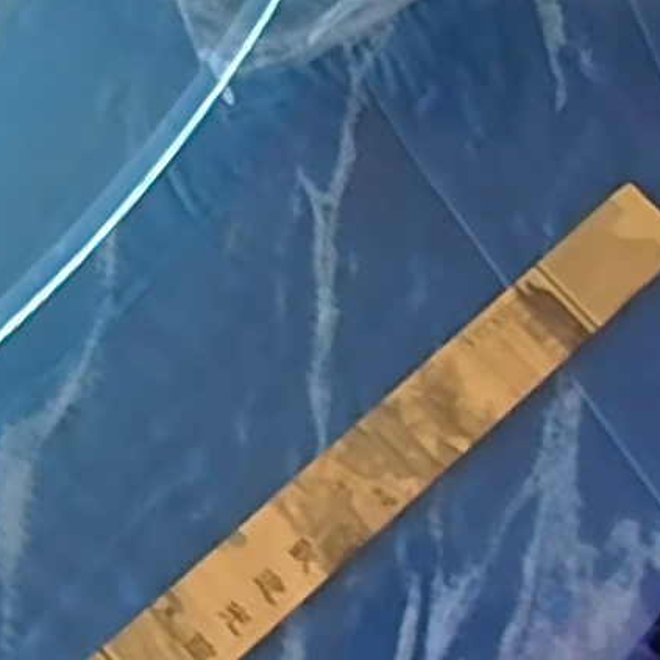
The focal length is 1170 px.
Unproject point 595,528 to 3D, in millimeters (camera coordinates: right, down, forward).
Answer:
(88, 66, 383)

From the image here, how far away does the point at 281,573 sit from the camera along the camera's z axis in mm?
376

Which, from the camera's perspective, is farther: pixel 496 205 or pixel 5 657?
pixel 496 205

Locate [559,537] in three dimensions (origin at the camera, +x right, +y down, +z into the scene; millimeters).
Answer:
(76, 69, 383)

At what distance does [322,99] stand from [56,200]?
99mm

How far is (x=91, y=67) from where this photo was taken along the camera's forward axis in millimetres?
418

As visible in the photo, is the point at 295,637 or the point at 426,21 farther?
the point at 426,21

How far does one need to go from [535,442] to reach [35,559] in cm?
16.7

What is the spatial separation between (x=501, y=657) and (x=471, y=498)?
0.052 meters

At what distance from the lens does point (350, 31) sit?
426 millimetres

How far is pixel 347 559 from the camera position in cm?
37.9

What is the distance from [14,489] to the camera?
0.390 m

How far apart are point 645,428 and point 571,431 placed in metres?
0.025

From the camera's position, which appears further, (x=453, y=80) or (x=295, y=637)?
(x=453, y=80)

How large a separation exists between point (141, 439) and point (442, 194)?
0.133 metres

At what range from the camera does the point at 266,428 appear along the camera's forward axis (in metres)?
0.391

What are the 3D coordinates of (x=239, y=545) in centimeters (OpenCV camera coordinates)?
(-2.9, 6.9, 37.8)

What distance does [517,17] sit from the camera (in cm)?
43.0

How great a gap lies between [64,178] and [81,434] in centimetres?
8.7

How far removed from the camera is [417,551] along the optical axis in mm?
382

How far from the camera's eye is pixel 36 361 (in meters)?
0.400
